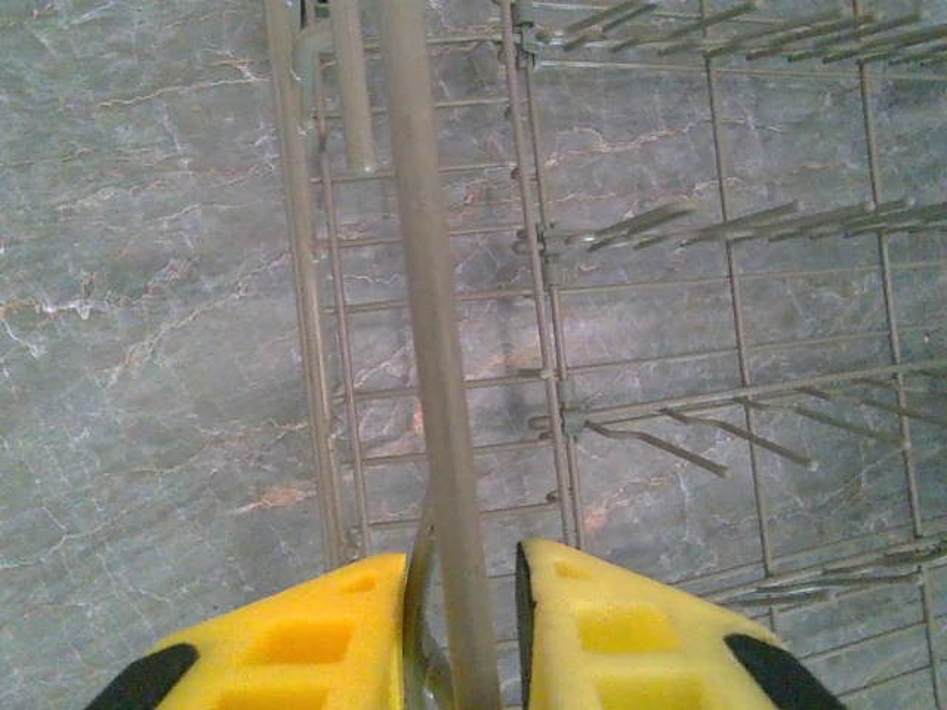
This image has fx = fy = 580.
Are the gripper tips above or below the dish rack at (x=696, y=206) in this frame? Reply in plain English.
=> The gripper tips appear below the dish rack at (x=696, y=206) in the frame.
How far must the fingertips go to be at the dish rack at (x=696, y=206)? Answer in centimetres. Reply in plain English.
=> 31.9 cm, roughly.
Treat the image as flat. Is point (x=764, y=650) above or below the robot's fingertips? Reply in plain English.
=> Point (x=764, y=650) appears below the robot's fingertips in the image.
